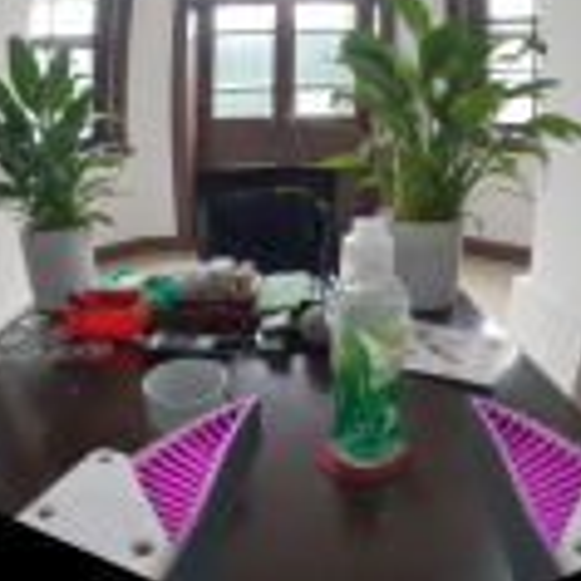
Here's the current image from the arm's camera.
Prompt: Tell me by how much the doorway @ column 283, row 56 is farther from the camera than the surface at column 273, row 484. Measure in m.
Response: 2.941

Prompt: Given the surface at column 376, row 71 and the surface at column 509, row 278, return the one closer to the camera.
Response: surface at column 376, row 71

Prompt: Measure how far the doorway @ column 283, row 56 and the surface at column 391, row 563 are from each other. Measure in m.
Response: 3.760

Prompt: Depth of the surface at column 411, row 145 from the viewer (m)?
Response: 0.689

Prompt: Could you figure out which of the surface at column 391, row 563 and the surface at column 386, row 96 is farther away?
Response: surface at column 386, row 96

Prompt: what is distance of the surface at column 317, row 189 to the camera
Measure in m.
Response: 1.214

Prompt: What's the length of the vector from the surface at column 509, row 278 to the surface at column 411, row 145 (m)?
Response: 2.525

